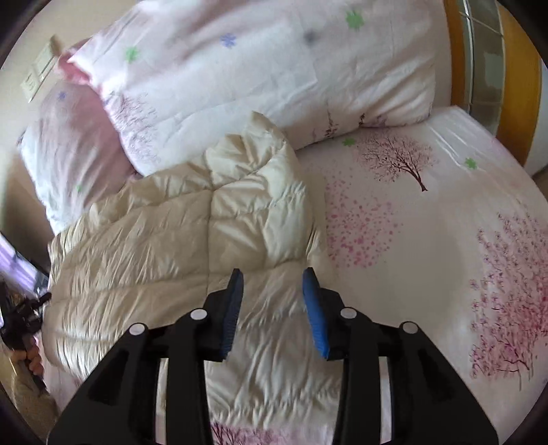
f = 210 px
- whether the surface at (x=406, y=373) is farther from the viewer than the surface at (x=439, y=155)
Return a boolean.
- false
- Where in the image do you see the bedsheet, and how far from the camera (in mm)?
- (x=428, y=240), 148 millimeters
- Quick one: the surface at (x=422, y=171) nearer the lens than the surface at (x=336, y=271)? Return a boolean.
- false
